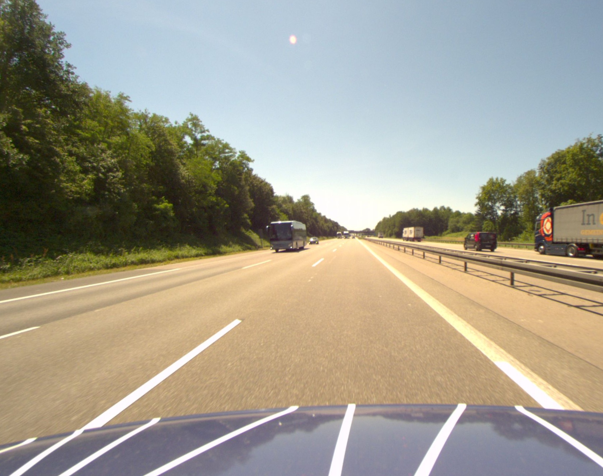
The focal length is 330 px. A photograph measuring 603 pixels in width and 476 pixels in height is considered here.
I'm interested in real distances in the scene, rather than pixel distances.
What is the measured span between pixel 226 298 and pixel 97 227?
20.1 metres

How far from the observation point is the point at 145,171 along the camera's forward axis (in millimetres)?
31588

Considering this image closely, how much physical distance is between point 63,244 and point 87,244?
53.6 inches

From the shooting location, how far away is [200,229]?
41.1 metres

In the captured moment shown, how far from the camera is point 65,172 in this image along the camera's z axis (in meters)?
23.6

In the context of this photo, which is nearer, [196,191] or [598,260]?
[598,260]

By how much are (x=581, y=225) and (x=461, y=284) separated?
1830 cm

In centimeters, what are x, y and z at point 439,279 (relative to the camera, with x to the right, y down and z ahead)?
(497, 150, 1092)

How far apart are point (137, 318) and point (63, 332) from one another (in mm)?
1241

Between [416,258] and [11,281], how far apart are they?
21.1 metres

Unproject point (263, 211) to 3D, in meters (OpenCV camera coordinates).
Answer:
(-7.27, -5.48, 70.84)

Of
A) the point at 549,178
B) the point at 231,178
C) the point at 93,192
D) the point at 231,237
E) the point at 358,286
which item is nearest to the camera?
the point at 358,286

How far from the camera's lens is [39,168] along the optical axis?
877 inches

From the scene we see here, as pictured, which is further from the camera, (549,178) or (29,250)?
(549,178)

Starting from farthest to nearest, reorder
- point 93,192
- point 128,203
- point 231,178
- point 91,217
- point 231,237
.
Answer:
point 231,178, point 231,237, point 128,203, point 93,192, point 91,217

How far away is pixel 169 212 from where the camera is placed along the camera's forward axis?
35.0 metres

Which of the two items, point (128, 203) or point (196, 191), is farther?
point (196, 191)

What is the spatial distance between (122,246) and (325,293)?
69.3 ft

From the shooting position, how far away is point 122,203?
27767mm

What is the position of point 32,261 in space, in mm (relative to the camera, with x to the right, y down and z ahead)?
(-13265, 1215, 18858)

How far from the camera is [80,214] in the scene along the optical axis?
23.9 metres

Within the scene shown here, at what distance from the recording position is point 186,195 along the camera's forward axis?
36.6m

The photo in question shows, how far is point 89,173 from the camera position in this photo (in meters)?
25.3
